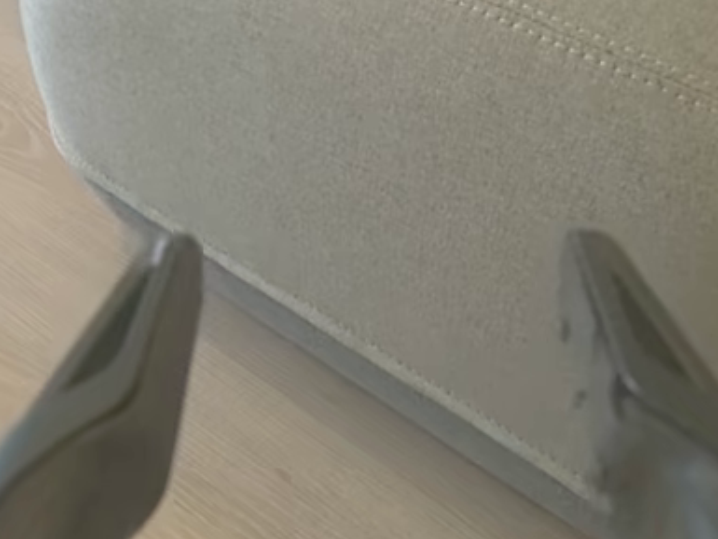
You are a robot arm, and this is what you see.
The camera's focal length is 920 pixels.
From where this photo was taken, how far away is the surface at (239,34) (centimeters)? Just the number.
45.7

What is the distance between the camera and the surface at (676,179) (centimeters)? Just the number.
35.0

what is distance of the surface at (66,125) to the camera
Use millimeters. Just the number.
610

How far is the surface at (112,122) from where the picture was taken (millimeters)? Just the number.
567

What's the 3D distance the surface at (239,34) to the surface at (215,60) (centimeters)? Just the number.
2.5

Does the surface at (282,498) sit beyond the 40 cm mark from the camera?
yes

